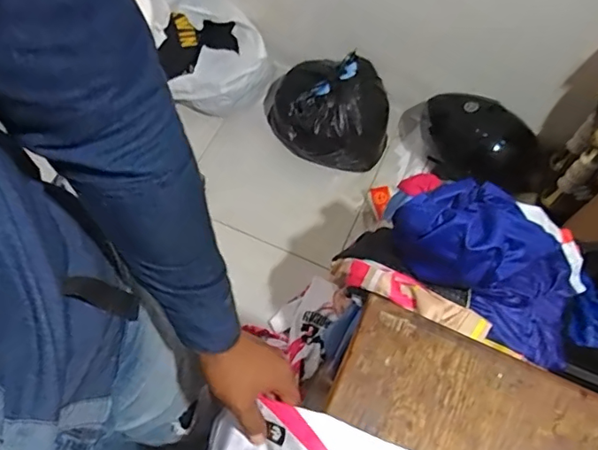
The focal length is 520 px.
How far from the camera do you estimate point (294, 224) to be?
5.015 feet

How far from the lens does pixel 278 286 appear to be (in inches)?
55.65

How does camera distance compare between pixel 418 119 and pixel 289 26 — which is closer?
pixel 289 26

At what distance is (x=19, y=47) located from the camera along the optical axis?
25.7cm

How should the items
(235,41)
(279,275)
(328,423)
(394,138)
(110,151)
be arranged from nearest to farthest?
(110,151), (328,423), (279,275), (235,41), (394,138)

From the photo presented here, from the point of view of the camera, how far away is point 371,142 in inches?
59.34

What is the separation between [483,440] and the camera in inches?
21.27

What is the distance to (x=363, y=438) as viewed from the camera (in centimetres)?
52.4

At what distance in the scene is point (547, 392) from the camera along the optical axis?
0.56 meters

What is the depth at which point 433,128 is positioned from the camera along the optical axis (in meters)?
1.52

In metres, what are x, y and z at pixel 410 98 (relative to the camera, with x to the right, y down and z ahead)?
(0.349, -0.396, 1.641)

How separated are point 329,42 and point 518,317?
1092 millimetres

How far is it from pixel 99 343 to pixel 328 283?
3.124ft

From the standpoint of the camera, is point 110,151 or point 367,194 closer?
point 110,151

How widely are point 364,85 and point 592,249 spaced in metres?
0.81

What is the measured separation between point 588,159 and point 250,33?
98.7cm

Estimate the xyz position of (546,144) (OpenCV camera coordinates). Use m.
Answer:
(0.703, -0.228, 1.485)

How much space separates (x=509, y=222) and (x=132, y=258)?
57.0cm

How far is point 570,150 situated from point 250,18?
101.5 centimetres

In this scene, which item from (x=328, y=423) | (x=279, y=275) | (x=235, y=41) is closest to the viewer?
(x=328, y=423)

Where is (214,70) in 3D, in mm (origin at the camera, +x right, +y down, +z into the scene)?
(-253, -462, 1564)

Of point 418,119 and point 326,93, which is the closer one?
point 326,93

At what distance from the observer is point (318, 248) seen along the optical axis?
1.46 m
